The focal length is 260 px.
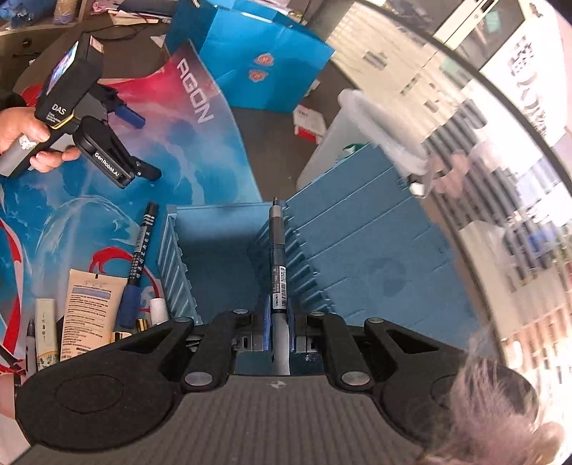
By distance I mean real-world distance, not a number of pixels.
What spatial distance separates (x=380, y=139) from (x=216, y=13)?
30.8cm

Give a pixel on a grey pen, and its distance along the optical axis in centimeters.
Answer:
(278,271), 13.1 centimeters

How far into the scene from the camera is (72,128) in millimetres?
188

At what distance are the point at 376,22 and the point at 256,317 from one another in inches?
37.60

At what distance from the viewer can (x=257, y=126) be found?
48.5 cm

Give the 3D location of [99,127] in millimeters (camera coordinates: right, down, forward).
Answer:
(-180, -113, 213)

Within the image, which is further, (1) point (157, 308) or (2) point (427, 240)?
(1) point (157, 308)

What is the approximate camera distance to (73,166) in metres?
0.26

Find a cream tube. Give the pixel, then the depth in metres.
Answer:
[89, 315], 0.177 metres

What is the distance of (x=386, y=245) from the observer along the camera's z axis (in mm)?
192

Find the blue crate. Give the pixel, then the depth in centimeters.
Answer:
[211,250], 28.0 centimeters

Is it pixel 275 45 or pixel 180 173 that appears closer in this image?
pixel 180 173

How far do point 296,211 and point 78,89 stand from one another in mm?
234

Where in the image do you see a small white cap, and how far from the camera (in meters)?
[158,311], 0.214 meters

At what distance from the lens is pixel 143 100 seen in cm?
37.9

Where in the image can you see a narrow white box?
[45, 328]

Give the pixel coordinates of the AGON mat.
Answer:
[200, 150]

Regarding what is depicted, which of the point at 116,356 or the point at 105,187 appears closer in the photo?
the point at 116,356

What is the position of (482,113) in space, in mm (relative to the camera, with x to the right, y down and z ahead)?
(1071, -646, 957)

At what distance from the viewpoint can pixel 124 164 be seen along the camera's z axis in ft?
0.77

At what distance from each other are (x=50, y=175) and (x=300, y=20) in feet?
2.85

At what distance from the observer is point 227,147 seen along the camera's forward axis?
390 mm

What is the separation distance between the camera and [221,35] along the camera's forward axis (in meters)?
0.33
